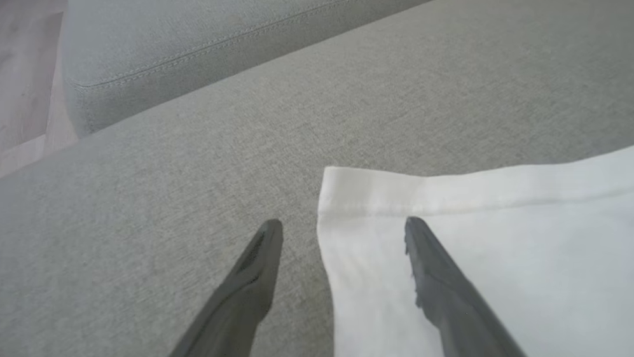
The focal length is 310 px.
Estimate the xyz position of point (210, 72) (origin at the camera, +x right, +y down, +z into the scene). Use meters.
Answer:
(-0.121, -0.121, 0.360)

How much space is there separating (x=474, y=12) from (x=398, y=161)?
0.17 metres

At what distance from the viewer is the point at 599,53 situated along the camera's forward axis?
0.574ft

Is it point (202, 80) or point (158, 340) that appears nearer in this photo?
point (158, 340)

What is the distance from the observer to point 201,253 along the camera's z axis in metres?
0.13

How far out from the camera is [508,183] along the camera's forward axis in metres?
0.12

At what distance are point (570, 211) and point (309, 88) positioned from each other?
14.7 cm

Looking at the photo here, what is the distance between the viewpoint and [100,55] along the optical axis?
0.36 m

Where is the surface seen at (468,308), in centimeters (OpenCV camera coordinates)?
(3.3, 2.8, 6.5)

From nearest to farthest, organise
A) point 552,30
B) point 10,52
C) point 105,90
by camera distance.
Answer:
point 552,30, point 105,90, point 10,52

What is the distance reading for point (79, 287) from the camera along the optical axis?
129 mm

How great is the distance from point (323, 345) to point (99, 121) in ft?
1.22

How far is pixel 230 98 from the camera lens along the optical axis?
0.20 metres

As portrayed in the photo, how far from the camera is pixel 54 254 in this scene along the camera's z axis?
0.14m

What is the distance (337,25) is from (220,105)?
0.837 feet

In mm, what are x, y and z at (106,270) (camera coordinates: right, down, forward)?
(-87, 38, 132)

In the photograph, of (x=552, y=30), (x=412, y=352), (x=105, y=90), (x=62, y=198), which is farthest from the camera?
(x=105, y=90)

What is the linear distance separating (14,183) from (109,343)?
139 millimetres

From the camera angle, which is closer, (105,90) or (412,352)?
(412,352)

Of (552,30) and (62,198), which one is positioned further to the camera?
(552,30)

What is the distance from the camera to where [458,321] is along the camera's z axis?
0.07 meters

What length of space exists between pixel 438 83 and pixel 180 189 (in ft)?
0.49

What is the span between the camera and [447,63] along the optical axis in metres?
0.19
